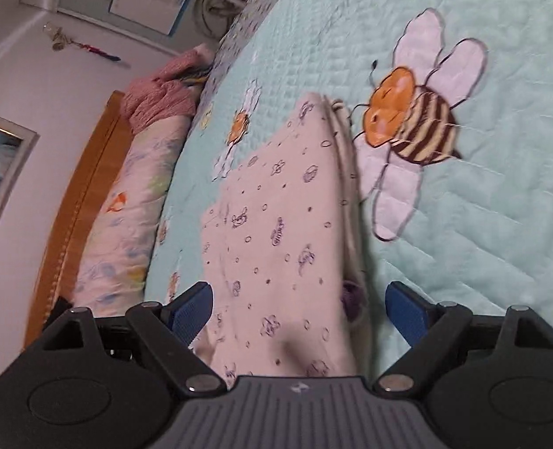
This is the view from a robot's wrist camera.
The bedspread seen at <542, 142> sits 8.8 centimetres from the camera.
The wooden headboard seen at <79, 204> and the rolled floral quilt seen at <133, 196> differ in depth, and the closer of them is the rolled floral quilt.
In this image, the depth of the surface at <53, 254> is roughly 134.3 centimetres.
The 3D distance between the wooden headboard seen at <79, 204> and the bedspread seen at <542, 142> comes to 181.1 centimetres.
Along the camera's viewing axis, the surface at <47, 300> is 125.1 centimetres out.
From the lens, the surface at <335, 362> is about 11.9 centimetres away.
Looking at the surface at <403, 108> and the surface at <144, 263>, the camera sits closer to the surface at <403, 108>.
